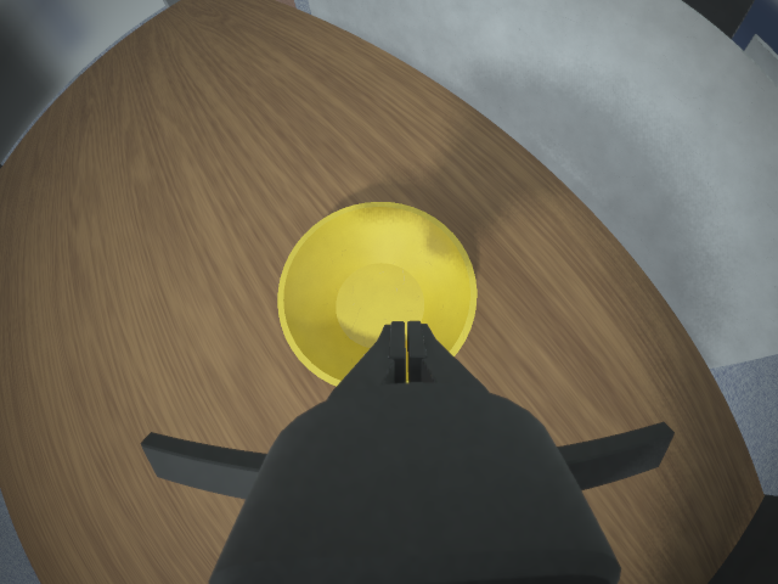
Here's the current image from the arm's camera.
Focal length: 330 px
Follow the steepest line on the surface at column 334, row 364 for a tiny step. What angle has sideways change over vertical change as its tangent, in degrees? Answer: 35 degrees
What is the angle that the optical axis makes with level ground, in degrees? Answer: 72 degrees
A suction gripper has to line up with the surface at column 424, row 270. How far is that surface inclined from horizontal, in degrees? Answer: 50 degrees
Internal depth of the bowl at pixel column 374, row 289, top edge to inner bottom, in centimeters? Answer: 4 cm
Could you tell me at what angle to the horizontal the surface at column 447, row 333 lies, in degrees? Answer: 55 degrees
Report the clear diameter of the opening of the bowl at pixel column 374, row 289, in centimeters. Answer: 12 cm
